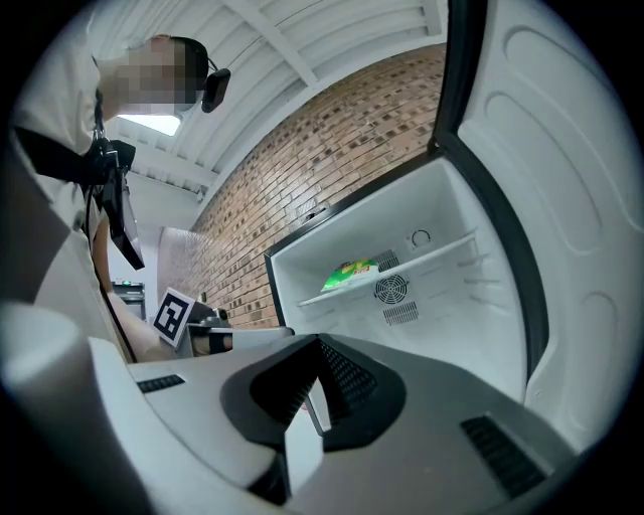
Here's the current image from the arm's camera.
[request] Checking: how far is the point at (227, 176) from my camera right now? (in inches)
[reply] 50.6 inches
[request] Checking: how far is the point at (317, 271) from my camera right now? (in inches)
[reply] 17.3 inches
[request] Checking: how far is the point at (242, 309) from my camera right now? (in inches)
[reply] 36.5 inches
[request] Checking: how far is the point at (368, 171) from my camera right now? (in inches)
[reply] 23.3 inches
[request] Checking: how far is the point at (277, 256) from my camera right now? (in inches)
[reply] 13.0 inches
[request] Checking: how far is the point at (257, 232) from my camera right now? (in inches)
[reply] 36.0 inches
